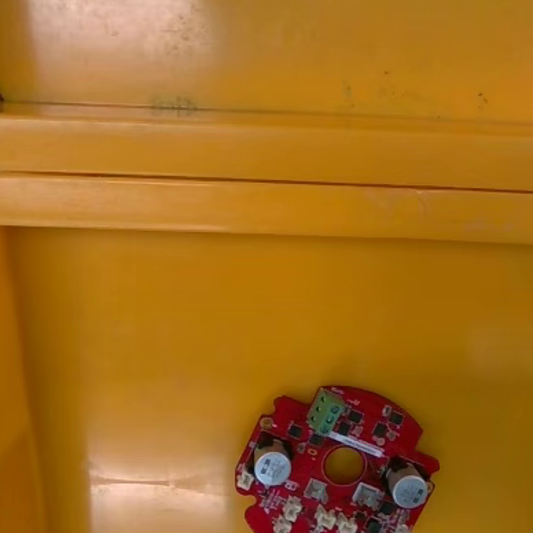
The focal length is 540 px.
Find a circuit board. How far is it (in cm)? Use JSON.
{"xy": [335, 475], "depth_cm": 25.6}
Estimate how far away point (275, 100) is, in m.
0.21
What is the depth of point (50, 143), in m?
0.15
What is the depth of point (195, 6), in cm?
19.7
